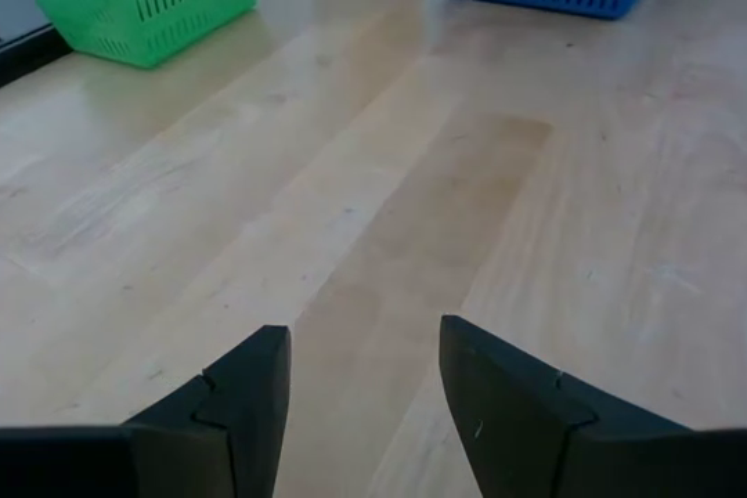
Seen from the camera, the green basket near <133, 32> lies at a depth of 0.281 meters.
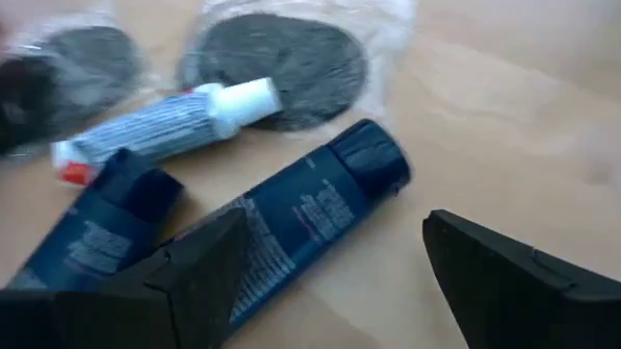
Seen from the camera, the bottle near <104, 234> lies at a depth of 0.115 meters.
